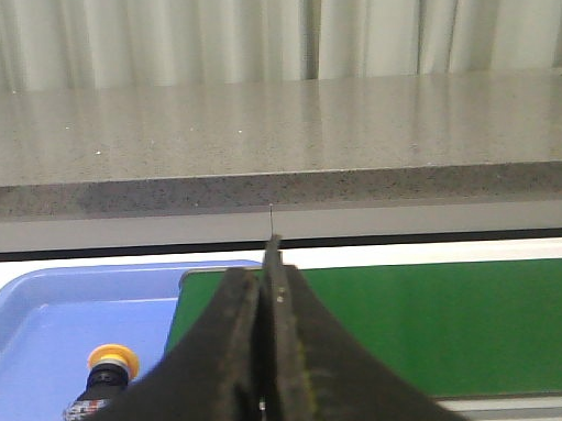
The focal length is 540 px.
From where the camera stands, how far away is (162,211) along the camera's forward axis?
617 millimetres

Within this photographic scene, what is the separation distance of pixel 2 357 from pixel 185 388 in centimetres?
46.4

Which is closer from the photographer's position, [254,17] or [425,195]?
[425,195]

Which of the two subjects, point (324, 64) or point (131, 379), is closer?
point (131, 379)

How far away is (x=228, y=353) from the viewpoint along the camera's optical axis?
82 millimetres

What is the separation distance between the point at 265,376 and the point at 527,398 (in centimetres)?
26.8

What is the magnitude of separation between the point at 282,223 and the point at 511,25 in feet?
2.890

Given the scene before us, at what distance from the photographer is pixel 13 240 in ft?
2.063

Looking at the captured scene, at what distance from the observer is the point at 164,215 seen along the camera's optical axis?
622 millimetres

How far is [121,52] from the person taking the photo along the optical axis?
1.180 m

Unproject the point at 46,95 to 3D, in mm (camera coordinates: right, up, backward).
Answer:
(-506, 249, -1139)

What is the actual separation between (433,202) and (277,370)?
57.4 centimetres

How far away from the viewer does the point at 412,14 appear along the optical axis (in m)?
1.171

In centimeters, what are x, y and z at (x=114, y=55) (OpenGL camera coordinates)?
(-37.2, 34.7, -118.0)

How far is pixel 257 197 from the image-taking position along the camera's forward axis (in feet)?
2.014

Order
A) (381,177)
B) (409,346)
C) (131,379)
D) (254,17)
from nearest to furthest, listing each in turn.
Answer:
(409,346), (131,379), (381,177), (254,17)

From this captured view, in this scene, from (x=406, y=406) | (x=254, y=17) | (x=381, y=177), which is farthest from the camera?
(x=254, y=17)

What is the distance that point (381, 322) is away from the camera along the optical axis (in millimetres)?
385

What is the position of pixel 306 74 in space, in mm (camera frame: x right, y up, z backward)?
(58, 312, -1222)

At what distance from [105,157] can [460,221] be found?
1.456 ft

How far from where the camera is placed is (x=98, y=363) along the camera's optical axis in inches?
15.94

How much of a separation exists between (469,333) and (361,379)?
32.2 centimetres

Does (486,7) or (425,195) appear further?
(486,7)
